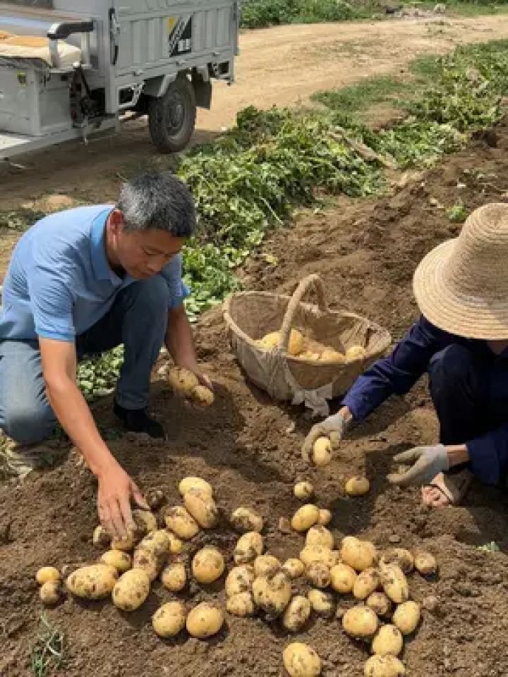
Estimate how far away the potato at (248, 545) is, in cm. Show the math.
Opposite edges: (248, 532), (248, 563)
True size ~ 11.5 cm
Size in pixels = 563 - 532 = 31 px
Focal length ~ 820 px
Depth = focal length * true size / size in pixels = 820 * 11.5 / 31 = 304.2 cm
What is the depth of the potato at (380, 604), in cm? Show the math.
Opposite edges: (370, 594), (390, 612)
True size ~ 9.3 cm
Size in pixels = sqrt((390 - 370)**2 + (612 - 594)**2) = 27 px
Depth = focal length * true size / size in pixels = 820 * 9.3 / 27 = 282.4 cm
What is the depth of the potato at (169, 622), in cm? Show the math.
Opposite edges: (170, 601), (170, 638)
True size ~ 12.5 cm
Size in pixels = 638 - 601 = 37 px
Depth = focal length * true size / size in pixels = 820 * 12.5 / 37 = 277.0 cm
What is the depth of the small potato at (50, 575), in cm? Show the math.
Opposite edges: (35, 575), (61, 575)
True size ~ 9.2 cm
Size in pixels = 61 - 35 = 26 px
Depth = focal length * true size / size in pixels = 820 * 9.2 / 26 = 290.2 cm
